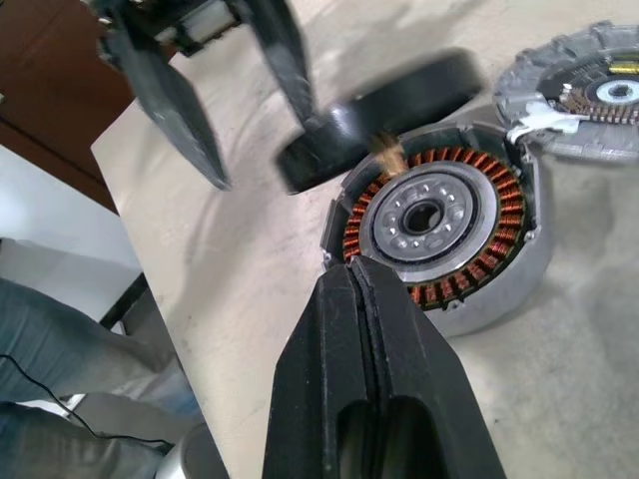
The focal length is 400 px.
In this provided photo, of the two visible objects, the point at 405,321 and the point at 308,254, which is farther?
the point at 308,254

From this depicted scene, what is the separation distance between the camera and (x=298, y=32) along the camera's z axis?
0.515 feet

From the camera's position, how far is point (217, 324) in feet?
0.790

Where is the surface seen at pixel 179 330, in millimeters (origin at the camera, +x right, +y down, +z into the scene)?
(-89, 61, 260)

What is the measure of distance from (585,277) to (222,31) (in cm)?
17.2

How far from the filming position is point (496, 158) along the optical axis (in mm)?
168

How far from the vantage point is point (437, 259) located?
0.466 feet

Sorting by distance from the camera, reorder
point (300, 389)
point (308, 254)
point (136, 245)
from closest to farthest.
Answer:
point (300, 389), point (308, 254), point (136, 245)

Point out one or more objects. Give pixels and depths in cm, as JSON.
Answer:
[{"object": "motor housing", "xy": [440, 220], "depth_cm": 14.9}]

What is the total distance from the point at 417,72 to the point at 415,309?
8.3 cm

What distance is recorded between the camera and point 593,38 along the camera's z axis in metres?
0.170

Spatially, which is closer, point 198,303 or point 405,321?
point 405,321

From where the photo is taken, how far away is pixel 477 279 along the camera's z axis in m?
0.145

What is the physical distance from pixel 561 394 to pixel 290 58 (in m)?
0.151

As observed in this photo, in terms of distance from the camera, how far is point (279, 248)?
240mm

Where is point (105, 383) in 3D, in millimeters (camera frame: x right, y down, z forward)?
(-400, 278, 750)

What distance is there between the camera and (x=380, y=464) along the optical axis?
6.0 centimetres
